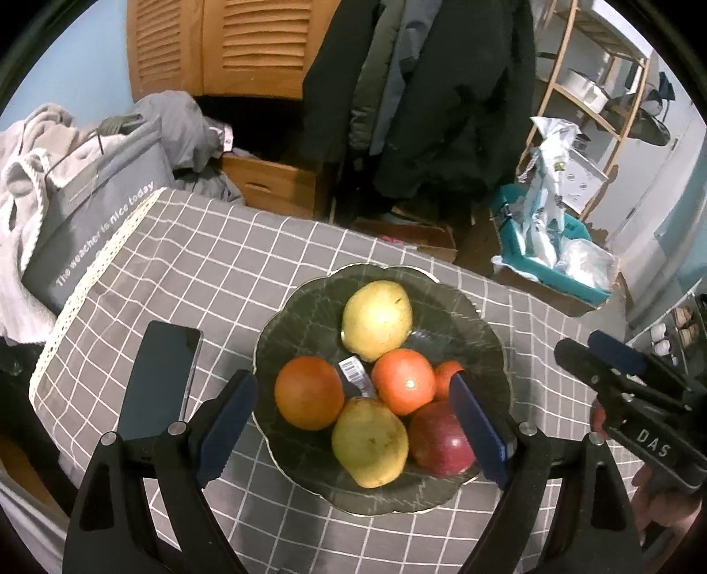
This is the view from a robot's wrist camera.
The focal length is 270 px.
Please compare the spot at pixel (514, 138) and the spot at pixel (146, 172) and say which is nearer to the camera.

the spot at pixel (146, 172)

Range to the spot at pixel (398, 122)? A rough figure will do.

approximately 0.40 m

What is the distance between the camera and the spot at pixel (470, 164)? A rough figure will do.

approximately 0.50 m

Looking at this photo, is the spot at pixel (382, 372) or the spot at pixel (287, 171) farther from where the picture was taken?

the spot at pixel (287, 171)

